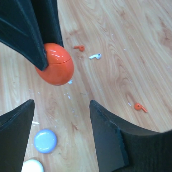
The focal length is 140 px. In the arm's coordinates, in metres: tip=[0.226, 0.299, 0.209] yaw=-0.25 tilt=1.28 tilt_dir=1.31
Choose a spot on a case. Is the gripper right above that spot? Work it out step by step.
Case: at (56, 66)
Going straight down, the gripper lands at: (63, 126)
Gap right in the image ~ -0.005 m
Gap up in the image ~ 0.031 m
Image right, in the arm's axes = (cos(yaw), sin(yaw)) = (cos(-0.25), sin(-0.25)) = (0.969, -0.247)
Image up, in the arm's axes = (-sin(yaw), cos(yaw)) = (0.247, 0.969)
Move = gap right * image right + gap up * image up = -0.005 * (0.969, -0.247) + 0.031 * (0.247, 0.969) = (0.003, 0.031) m
Target = tip + move = (0.226, 0.299) + (0.003, 0.031) = (0.229, 0.330) m
Length of the move = sqrt(0.003**2 + 0.031**2) = 0.031 m
Lined up (within 0.02 m)? 0.031 >= 0.02, so no
